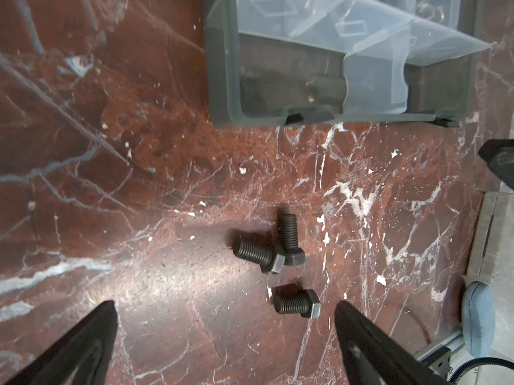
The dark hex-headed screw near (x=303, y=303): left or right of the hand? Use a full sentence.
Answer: Horizontally, the dark hex-headed screw near (x=303, y=303) is offset from the gripper to the right.
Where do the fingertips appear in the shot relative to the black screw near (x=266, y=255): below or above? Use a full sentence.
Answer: In the shot, the fingertips are below the black screw near (x=266, y=255).
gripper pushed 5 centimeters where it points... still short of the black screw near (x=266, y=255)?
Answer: Yep.
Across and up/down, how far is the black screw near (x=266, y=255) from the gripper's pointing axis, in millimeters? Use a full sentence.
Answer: The in-plane displacement from the gripper axis to the black screw near (x=266, y=255) amounts to 33 millimeters to the right and 36 millimeters down.
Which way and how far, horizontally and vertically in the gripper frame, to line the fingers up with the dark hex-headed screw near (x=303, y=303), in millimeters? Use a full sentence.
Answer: To center the dark hex-headed screw near (x=303, y=303) on the tool axis, the gripper moves 73 millimeters to the right and 94 millimeters down.
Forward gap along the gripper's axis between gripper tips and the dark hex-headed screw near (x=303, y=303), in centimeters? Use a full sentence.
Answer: Along the gripper's pointing direction, the dark hex-headed screw near (x=303, y=303) lies ahead of the fingertips by 7.7 centimeters.
